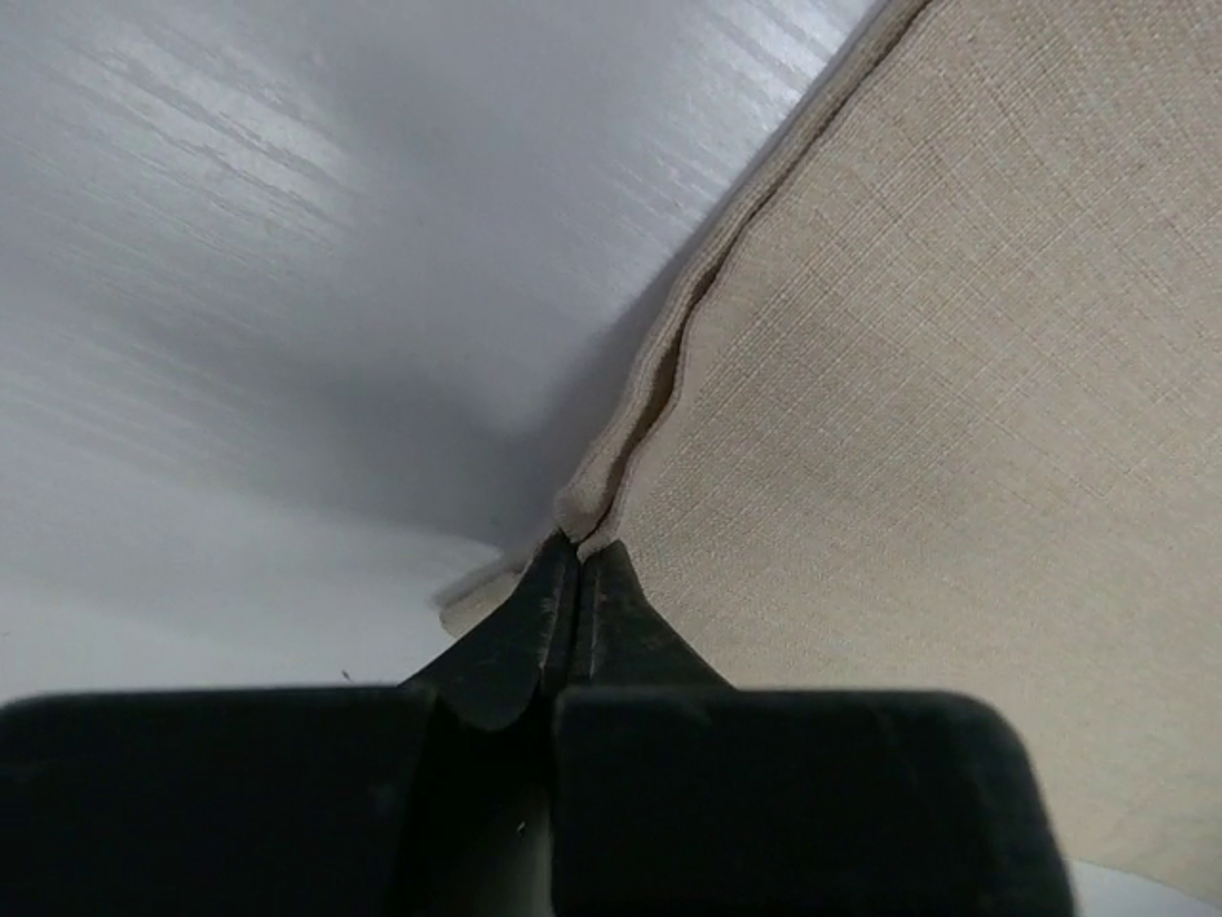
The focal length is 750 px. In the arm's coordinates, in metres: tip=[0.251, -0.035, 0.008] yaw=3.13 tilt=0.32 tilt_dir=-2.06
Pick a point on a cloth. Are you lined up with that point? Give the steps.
Cloth: at (909, 449)
Where the gripper would land: (587, 550)
Offset right in the picture ~ 0.064 m
Offset up in the picture ~ 0.019 m
Picture right, in the arm's axes = (cos(yaw), sin(yaw)) = (cos(3.13), sin(3.13)) = (-1.000, 0.012)
Picture up, in the arm's axes = (-sin(yaw), cos(yaw)) = (-0.012, -1.000)
Move = offset right * picture right + offset up * picture up = 0.064 * (-1.000, 0.012) + 0.019 * (-0.012, -1.000) = (-0.064, -0.018) m
Target = tip + move = (0.251, -0.035) + (-0.064, -0.018) = (0.187, -0.053) m
Length of the move = sqrt((-0.064)**2 + (-0.018)**2) = 0.066 m
Lined up (within 0.02 m)? 0.066 >= 0.02, so no
